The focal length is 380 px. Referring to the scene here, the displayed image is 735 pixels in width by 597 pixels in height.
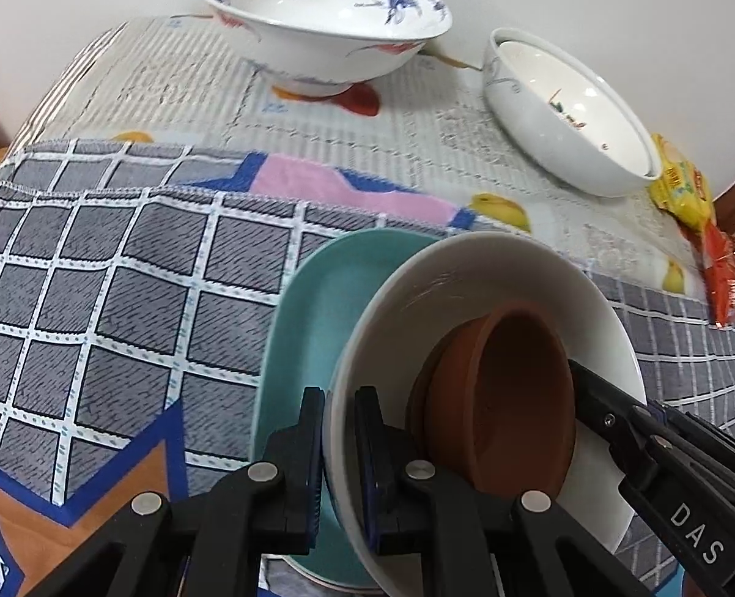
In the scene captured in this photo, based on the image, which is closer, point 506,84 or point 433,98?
point 506,84

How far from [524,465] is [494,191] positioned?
7.88 inches

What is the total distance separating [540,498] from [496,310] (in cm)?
5.1

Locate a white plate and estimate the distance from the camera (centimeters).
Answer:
[473, 276], 12.3 centimeters

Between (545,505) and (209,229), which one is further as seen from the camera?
(209,229)

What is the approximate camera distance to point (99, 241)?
15.0cm

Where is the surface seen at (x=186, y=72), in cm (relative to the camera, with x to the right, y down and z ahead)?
(-13.6, -17.6, 22.8)

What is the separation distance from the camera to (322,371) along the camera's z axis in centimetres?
13.3

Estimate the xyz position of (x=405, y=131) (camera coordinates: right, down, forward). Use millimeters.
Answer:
(29, -122, 256)

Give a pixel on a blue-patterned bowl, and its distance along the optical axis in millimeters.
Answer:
[322,19], 261 millimeters

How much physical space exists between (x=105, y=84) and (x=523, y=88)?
12.33 inches

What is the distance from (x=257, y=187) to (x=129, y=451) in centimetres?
14.1

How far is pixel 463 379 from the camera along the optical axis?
8.6 cm

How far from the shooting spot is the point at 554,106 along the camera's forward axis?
329 millimetres

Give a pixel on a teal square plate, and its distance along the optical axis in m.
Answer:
(307, 323), 0.135 m

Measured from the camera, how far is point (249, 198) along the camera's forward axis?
0.18 meters

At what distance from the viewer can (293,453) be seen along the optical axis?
8.1 centimetres

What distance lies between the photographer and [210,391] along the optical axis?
14.8 centimetres

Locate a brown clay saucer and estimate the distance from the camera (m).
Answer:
[502, 403], 0.119 m

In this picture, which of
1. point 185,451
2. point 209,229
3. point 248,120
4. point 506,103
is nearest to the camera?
point 185,451

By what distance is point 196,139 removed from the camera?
0.20 metres
